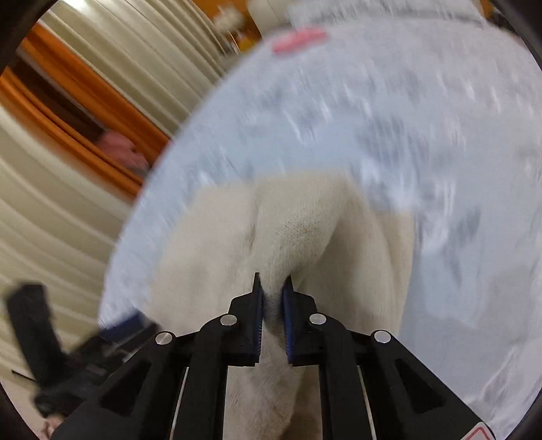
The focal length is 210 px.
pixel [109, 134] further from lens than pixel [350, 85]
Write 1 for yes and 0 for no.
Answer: 1
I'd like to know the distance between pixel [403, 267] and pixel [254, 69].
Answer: 80.8 cm
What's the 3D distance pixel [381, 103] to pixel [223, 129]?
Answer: 34.3 cm
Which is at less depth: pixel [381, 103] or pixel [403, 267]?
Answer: pixel [403, 267]
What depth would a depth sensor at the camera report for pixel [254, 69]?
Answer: 62.4 cm
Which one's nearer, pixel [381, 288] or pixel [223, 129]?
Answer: pixel [381, 288]
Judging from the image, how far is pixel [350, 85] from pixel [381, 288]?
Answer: 36.3 cm
